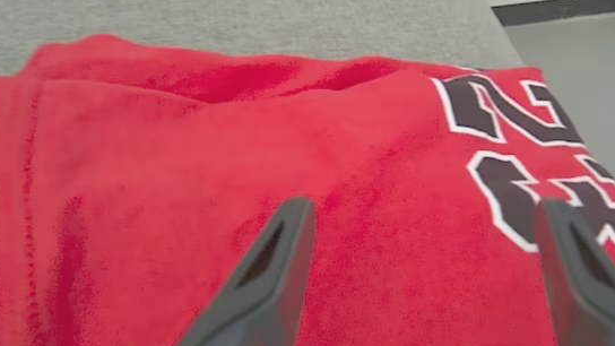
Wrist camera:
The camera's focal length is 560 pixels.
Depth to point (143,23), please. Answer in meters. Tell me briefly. The distance from the camera to point (143,23) is 0.25m.
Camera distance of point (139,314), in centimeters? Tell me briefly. The z-distance from the camera to point (139,314) is 15cm.
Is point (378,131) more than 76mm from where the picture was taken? yep
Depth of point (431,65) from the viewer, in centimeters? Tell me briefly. The estimated depth of point (431,65) from the camera is 23cm.
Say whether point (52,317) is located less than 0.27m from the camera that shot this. yep
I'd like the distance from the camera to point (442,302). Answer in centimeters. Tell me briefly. The range from the camera to point (442,302) is 16cm.
